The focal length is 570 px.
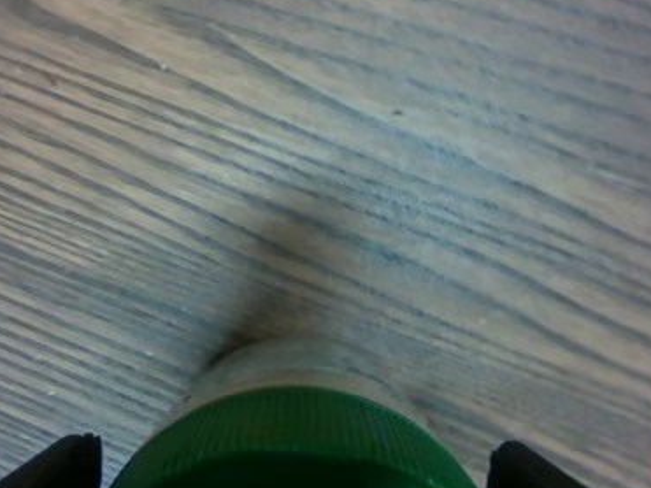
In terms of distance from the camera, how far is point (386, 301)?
15.1 cm

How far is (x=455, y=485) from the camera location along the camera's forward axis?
72 millimetres

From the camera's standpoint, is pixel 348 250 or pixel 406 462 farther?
pixel 348 250

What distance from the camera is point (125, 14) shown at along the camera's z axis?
0.491 feet

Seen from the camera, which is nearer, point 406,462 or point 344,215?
point 406,462

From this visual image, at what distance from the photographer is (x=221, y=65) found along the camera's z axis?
5.92 inches

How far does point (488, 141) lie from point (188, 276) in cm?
8.7

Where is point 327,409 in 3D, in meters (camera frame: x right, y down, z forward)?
(0.000, 0.023, 0.078)

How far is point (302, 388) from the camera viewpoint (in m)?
0.086

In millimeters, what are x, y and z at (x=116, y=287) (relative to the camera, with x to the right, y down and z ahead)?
(-55, 11, 148)

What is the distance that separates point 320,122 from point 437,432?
88mm

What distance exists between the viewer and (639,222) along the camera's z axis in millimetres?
154

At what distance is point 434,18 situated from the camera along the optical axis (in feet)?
0.502

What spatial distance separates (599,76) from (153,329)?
13.5cm

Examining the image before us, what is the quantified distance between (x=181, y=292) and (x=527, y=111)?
0.103 meters

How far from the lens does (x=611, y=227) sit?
0.153m

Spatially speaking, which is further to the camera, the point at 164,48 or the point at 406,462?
the point at 164,48

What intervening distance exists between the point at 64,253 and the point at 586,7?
0.502ft

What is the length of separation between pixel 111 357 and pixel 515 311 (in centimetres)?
10.7

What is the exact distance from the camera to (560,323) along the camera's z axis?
15.2 centimetres

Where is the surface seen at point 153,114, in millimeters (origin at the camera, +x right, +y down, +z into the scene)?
(-46, -34, 149)
